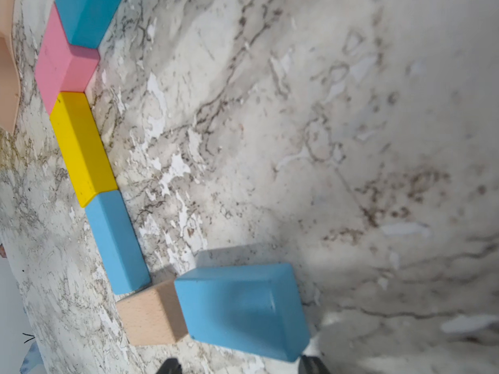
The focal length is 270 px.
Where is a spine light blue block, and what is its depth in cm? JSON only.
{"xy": [117, 244], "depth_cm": 16.1}
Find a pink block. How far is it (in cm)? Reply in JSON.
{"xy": [65, 66], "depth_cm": 14.6}
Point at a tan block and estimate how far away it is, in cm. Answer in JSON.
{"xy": [149, 312], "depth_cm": 14.9}
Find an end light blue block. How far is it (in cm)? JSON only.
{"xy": [241, 307], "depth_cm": 9.9}
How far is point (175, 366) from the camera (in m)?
0.090
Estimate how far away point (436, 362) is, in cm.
7.5
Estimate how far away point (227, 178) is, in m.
0.109
